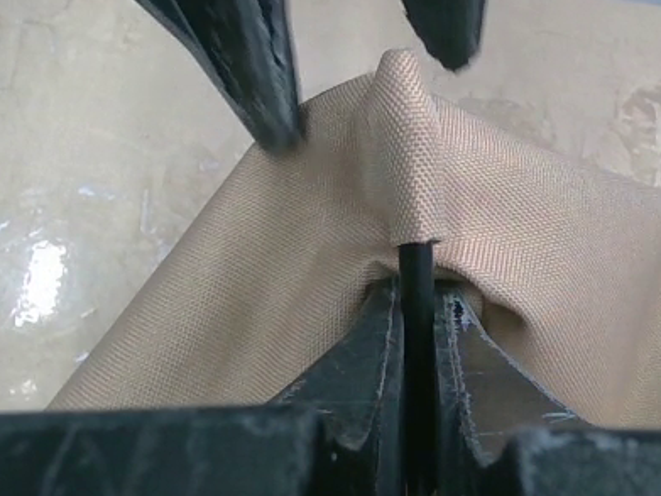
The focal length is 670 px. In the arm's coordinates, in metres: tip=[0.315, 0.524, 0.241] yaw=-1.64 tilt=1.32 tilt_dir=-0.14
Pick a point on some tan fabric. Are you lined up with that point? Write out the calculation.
Tan fabric: at (619, 295)
Where the gripper would land if lowered vertically: (421, 296)
Gap right in the image ~ 0.049 m
Gap up in the image ~ 0.004 m
Image right, in the arm's axes = (cos(yaw), sin(yaw)) = (cos(-1.64), sin(-1.64)) = (-0.069, -0.998)
Image up, in the arm's axes = (-sin(yaw), cos(yaw)) = (0.998, -0.069)
Move = gap right * image right + gap up * image up = 0.049 * (-0.069, -0.998) + 0.004 * (0.998, -0.069) = (0.001, -0.049) m
Goal = tip + move = (0.315, 0.524) + (0.001, -0.049) = (0.316, 0.475) m
Length of the move = sqrt(0.001**2 + (-0.049)**2) = 0.049 m
Lined up (within 0.02 m)? 0.049 >= 0.02, so no
